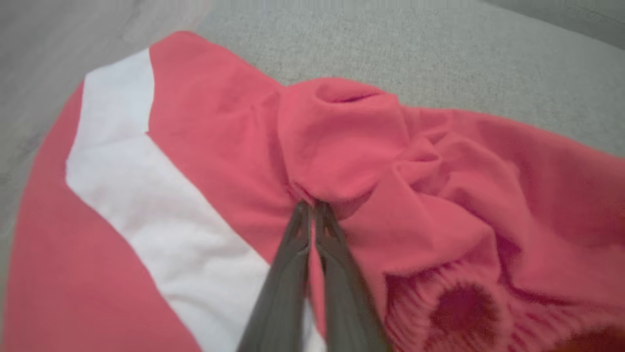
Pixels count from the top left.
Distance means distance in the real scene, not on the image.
The point at x=56, y=92 and the point at x=53, y=34 are 23 cm apart.
Measured from the camera, the point at x=53, y=34 is 61 cm away.
From the lens, the point at x=56, y=92 is about 55 cm away.
